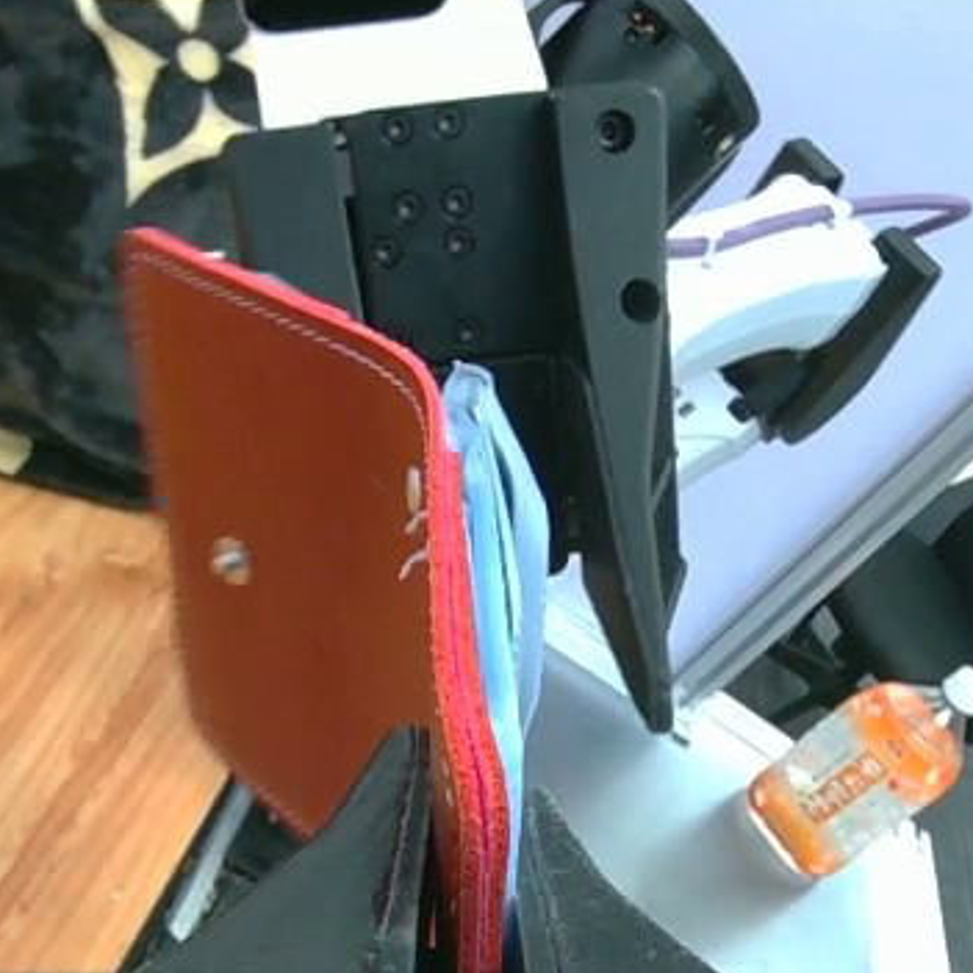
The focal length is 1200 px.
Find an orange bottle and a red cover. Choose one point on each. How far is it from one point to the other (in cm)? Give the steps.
Orange bottle: at (869, 766), depth ≈ 88.1 cm
Red cover: at (306, 464), depth ≈ 17.4 cm
Offset across the image ≈ 33.4 cm
Depth offset = 88.1 - 17.4 = 70.7 cm
Total distance = √(offset across the image² + depth offset²) = √(33.4² + 70.7²) = 78.2 cm
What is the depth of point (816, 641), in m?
2.797
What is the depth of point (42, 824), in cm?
60.1
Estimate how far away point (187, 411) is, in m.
0.189
